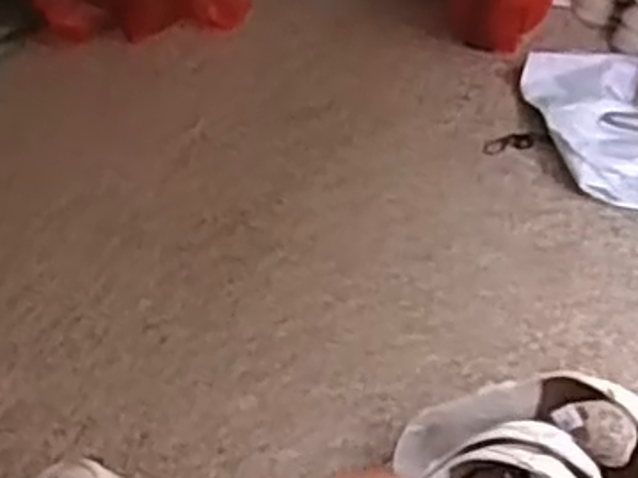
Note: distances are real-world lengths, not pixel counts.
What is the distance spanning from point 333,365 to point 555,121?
0.52 meters

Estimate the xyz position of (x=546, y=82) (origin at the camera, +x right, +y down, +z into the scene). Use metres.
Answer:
(0.325, -0.222, 1.564)

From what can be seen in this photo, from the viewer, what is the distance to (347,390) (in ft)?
3.73

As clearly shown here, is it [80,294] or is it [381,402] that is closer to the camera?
[381,402]

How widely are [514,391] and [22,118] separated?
867 millimetres

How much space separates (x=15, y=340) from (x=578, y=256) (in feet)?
2.21

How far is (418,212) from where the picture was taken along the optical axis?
1.36 metres

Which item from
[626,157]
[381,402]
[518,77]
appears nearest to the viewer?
[381,402]

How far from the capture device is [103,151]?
1463 mm

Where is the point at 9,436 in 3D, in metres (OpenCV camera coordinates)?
(-0.326, 0.207, 1.081)

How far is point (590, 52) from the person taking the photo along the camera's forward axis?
1620 mm

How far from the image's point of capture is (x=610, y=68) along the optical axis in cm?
158.1

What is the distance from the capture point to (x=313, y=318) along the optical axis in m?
1.22

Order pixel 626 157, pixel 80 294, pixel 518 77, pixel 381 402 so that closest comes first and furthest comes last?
pixel 381 402 < pixel 80 294 < pixel 626 157 < pixel 518 77

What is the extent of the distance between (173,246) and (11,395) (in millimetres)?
293

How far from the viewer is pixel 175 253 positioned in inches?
51.53

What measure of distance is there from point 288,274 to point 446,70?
50.6 centimetres

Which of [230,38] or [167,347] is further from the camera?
[230,38]

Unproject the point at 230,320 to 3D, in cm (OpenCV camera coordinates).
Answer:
(-10.3, 9.5, 121.7)

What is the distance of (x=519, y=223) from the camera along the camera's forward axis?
1345mm

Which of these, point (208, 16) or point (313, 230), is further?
point (208, 16)

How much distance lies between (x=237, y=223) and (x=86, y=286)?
0.705 ft

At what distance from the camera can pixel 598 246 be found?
130.9 centimetres
